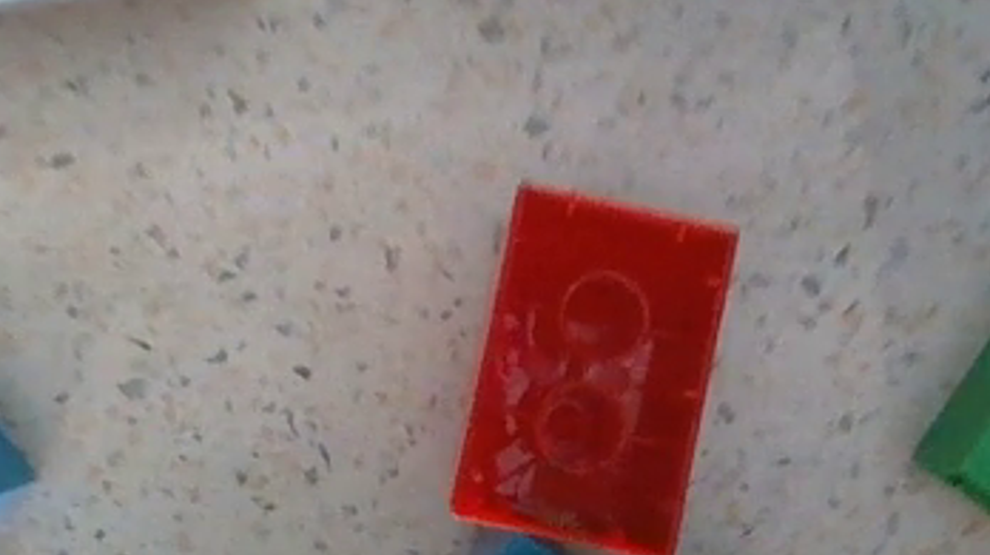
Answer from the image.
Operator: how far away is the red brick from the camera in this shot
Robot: Approx. 15.7 centimetres.
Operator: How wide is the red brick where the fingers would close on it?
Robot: Approx. 3.2 centimetres.
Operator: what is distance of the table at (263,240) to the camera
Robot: Approx. 18.1 centimetres.
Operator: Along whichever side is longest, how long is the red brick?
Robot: Approx. 4.7 centimetres.
